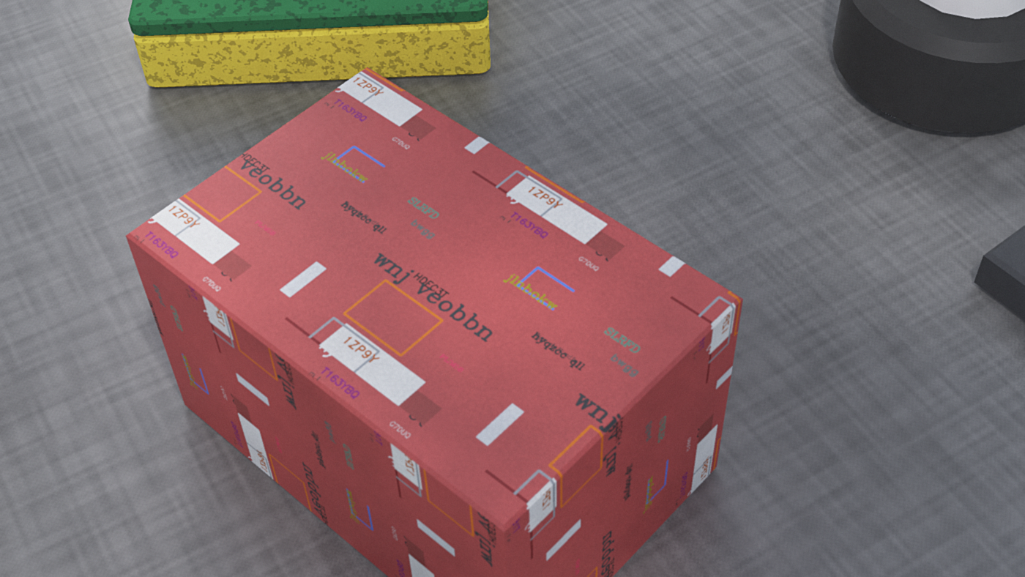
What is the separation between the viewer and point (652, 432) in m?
0.297

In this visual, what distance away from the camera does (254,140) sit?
42.9 centimetres

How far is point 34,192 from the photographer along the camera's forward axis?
1.367 ft

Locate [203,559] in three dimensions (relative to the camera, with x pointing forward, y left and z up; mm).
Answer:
(335, 74, -65)

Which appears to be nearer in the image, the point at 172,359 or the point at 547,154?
the point at 172,359

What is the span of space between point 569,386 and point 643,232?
0.126 meters

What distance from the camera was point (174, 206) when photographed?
0.318 metres

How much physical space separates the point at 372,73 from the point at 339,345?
0.086 metres

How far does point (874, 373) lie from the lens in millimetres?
366

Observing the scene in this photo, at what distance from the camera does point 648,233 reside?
1.312 feet

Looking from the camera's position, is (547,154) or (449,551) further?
(547,154)

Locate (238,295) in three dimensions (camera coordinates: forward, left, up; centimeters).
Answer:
(30.0, 5.9, -0.2)

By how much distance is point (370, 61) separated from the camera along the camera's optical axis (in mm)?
438

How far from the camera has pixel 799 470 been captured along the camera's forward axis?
347 mm

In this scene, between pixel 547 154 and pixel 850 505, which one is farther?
pixel 547 154

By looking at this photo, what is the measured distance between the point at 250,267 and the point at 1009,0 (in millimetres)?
234

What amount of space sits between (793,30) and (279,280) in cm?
22.5
